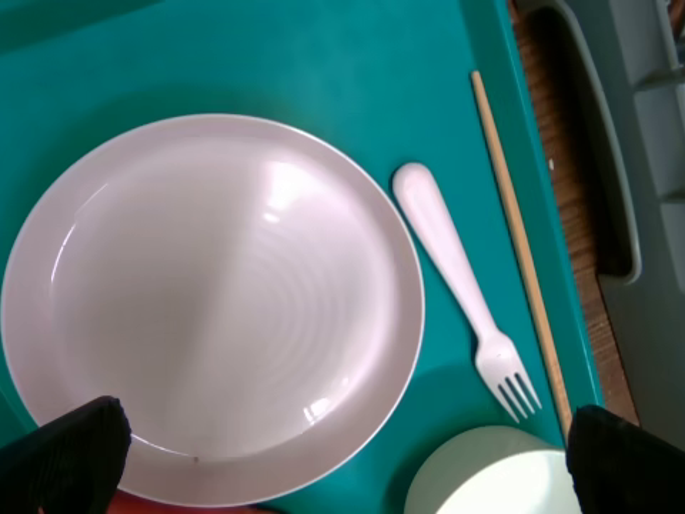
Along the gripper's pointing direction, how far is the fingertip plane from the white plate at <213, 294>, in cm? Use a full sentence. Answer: Only counting the approach direction, the white plate at <213, 294> is forward of the fingertip plane by 12.3 cm.
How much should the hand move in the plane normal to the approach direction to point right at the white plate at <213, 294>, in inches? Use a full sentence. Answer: Move the gripper 2.6 in to the left and 1.7 in down.
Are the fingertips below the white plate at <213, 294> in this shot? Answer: Yes.
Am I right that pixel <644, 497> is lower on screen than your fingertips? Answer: Yes.
